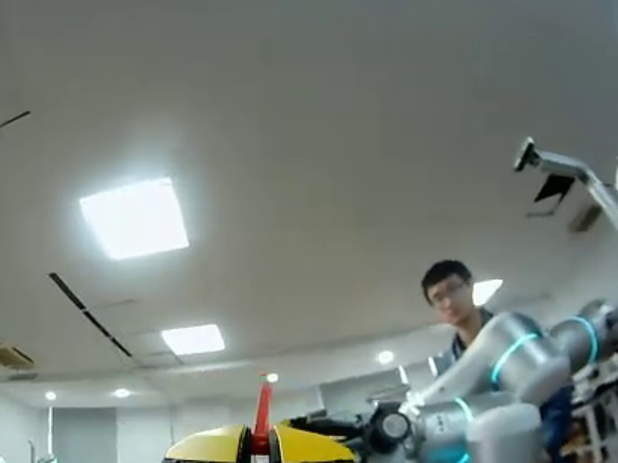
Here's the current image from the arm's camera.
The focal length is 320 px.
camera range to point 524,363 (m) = 0.44
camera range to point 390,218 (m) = 2.43
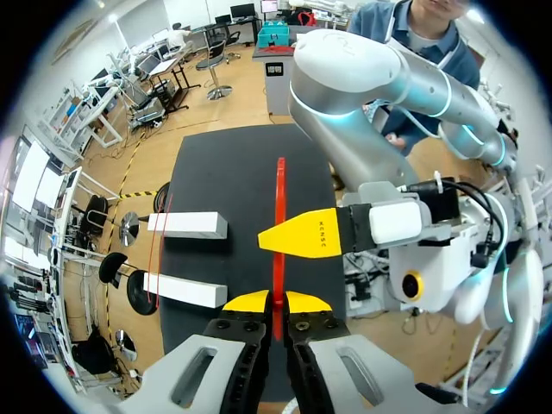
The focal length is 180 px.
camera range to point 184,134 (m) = 1.85
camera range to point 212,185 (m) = 0.69
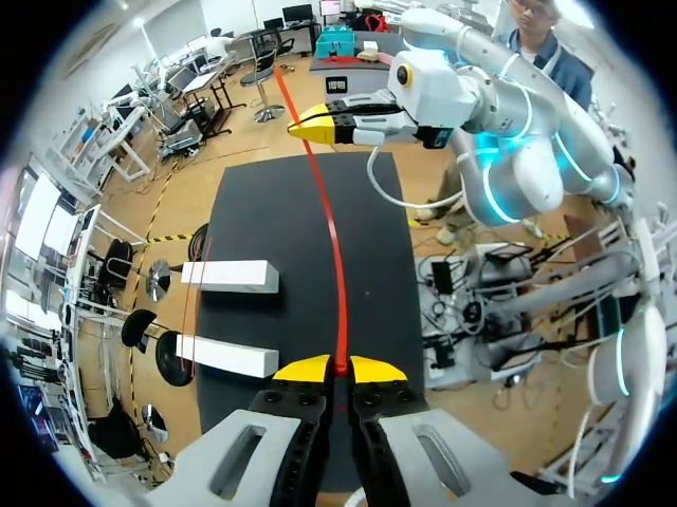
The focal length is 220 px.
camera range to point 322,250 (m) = 0.66
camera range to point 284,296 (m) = 0.62
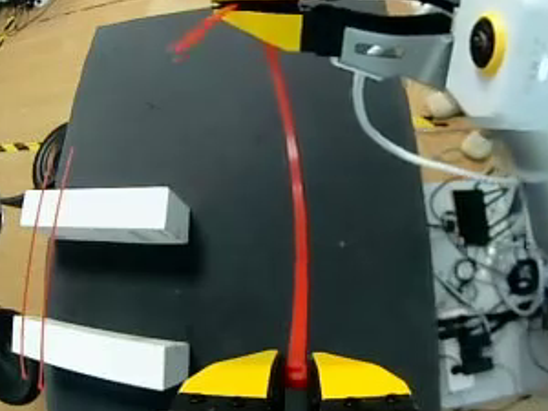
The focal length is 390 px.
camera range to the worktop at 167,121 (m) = 0.71
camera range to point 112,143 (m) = 0.70
